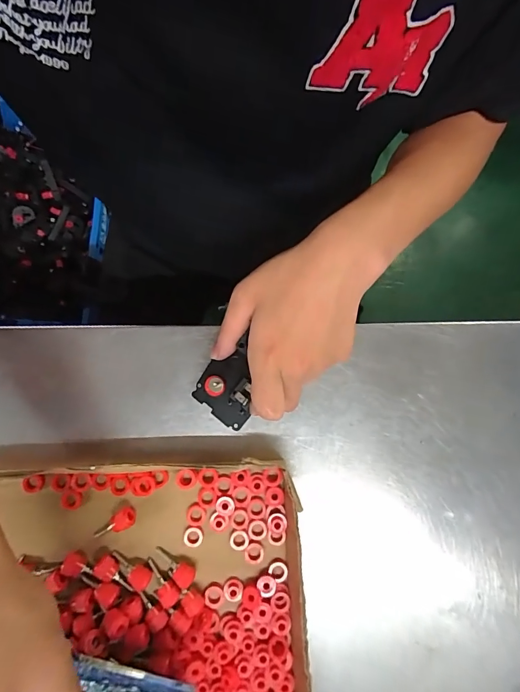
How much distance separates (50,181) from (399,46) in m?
0.884

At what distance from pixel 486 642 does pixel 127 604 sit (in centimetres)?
27.8

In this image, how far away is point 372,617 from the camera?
304 mm

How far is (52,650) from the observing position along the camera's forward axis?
0.193 m

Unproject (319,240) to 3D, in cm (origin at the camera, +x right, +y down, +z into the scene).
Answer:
(4.0, -7.2, 24.9)

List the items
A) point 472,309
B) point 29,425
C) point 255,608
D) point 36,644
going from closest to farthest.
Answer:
point 36,644 → point 255,608 → point 29,425 → point 472,309

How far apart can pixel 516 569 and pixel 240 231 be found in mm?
383

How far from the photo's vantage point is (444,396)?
0.322 meters

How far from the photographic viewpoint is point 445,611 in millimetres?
301

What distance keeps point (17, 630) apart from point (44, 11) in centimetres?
31.6

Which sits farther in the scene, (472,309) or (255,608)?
(472,309)

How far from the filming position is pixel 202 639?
0.950 feet

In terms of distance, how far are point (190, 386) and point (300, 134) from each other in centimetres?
26.0

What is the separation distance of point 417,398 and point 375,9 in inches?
10.75

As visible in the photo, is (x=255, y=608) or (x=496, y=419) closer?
(x=255, y=608)

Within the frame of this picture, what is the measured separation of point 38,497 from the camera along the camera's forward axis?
0.306 meters

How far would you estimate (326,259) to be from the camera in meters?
0.241

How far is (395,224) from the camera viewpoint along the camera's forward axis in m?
0.263

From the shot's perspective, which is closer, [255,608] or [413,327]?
[255,608]

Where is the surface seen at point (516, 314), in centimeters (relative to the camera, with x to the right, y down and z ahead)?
(80.6, -10.1, 117.1)

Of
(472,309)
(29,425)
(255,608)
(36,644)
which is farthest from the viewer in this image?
(472,309)

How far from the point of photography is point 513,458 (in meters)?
0.317

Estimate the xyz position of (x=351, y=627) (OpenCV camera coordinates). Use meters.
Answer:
(0.072, 0.224, 0.302)
